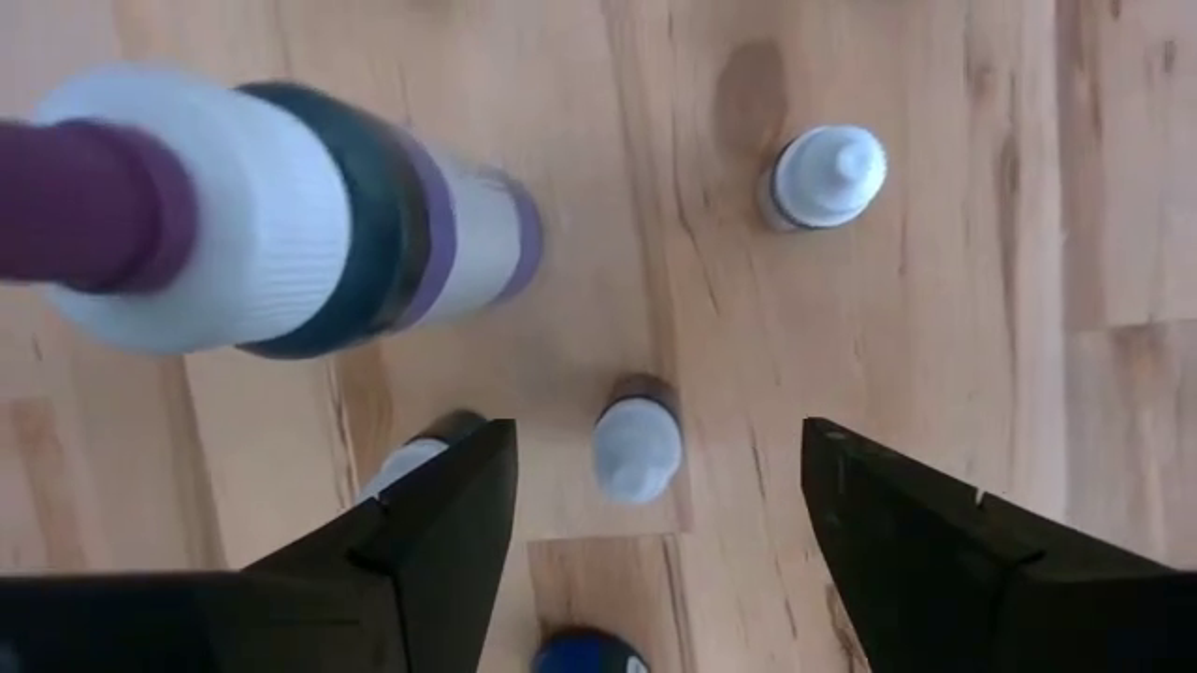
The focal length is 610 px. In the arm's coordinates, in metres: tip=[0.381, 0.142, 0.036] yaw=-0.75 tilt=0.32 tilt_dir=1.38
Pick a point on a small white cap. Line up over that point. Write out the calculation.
Small white cap: pixel (636, 445)
Spot straight below the gripper: (671, 425)
Offset right in the image: about -0.006 m
Offset up in the image: about -0.003 m
Image right, in the arm's axes = (cos(yaw), sin(yaw)) = (cos(-0.75), sin(-0.75)) = (0.732, -0.682)
Image up, in the arm's axes = (-sin(yaw), cos(yaw)) = (0.682, 0.732)
Move = offset right * image right + offset up * image up = -0.006 * (0.732, -0.682) + (-0.003) * (0.682, 0.732) = (-0.006, 0.002) m
Goal = tip + move = (0.381, 0.142) + (-0.006, 0.002) = (0.375, 0.144) m
Distance to move = sqrt((-0.006)^2 + 0.002^2) = 0.006 m
Lined up to begin with (within 0.02 m)? 0.006 < 0.02, so yes
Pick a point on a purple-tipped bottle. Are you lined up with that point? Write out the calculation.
Purple-tipped bottle: pixel (262, 212)
Spot straight below the gripper: (671, 425)
Offset right in the image: about -0.033 m
Offset up in the image: about 0.035 m
Image right, in the arm's axes = (cos(yaw), sin(yaw)) = (cos(-0.75), sin(-0.75)) = (0.732, -0.682)
Image up, in the arm's axes = (-sin(yaw), cos(yaw)) = (0.682, 0.732)
Move = offset right * image right + offset up * image up = -0.033 * (0.732, -0.682) + 0.035 * (0.682, 0.732) = (0.000, 0.048) m
Goal = tip + move = (0.381, 0.142) + (0.000, 0.048) = (0.381, 0.190) m
Distance to move = sqrt(0.000^2 + 0.048^2) = 0.048 m
Lined up (within 0.02 m)? 0.048 >= 0.02, so no
